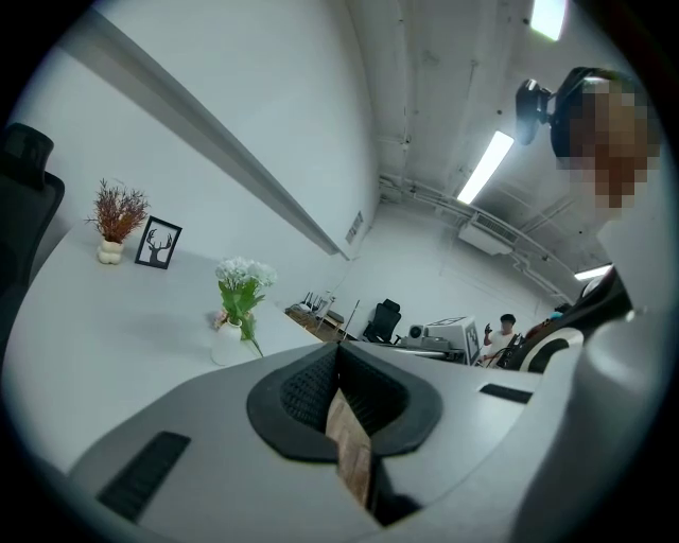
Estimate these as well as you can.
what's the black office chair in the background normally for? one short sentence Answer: It's for sitting on, usually at a desk.
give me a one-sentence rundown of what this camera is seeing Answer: A fisheye view past a gripper of a white table with two plant arrangements and a framed deer picture, in a white room with a few people, office chairs and strip lights on the ceiling.
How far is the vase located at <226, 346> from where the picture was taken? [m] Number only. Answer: 0.32
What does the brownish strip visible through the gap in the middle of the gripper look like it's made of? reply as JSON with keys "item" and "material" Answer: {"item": "brownish strip", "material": "wood"}
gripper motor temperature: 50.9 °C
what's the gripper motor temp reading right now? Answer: 50.9 °C
